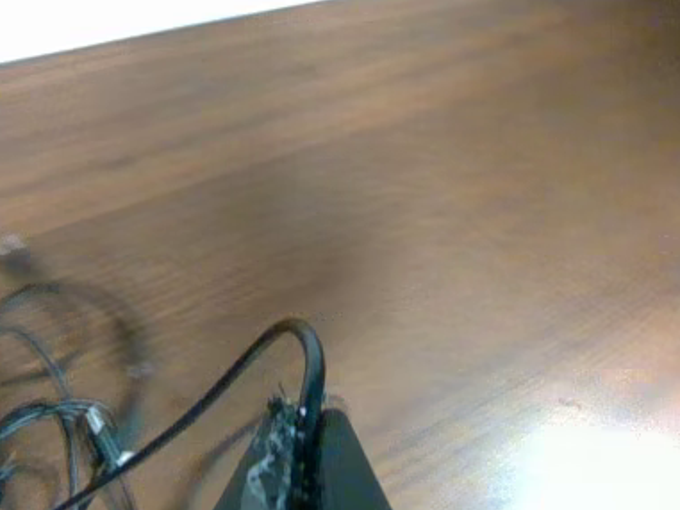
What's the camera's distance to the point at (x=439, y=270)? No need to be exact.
Maybe 49 cm.
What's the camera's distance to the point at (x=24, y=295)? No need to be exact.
Maybe 37 cm.
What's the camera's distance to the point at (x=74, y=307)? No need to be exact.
Maybe 38 cm.
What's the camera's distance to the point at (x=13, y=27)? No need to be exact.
Maybe 41 cm.
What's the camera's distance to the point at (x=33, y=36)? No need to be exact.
Maybe 43 cm.
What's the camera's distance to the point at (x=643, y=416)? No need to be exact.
Maybe 51 cm.
